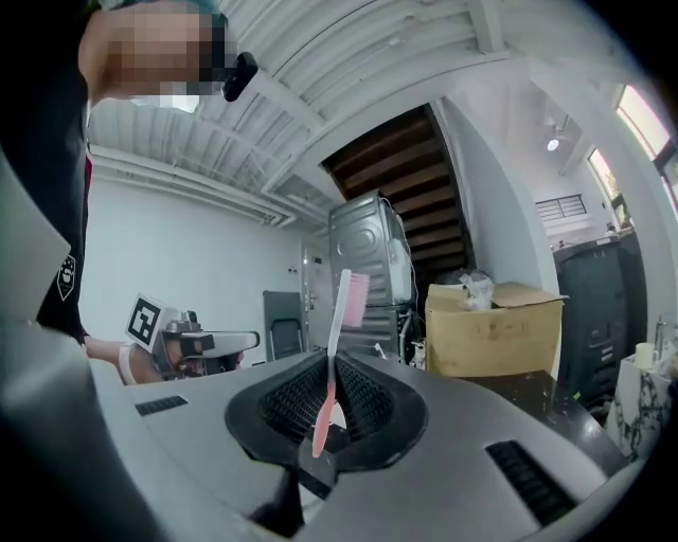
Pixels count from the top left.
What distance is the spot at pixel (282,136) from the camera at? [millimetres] approx. 1330 mm
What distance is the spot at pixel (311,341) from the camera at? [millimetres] approx. 2632 mm
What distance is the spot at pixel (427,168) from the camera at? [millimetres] approx. 1438 mm
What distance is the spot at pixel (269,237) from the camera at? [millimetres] approx. 2462 mm
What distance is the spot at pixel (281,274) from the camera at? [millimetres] approx. 2503 mm
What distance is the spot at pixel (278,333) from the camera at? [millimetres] approx. 2044 mm
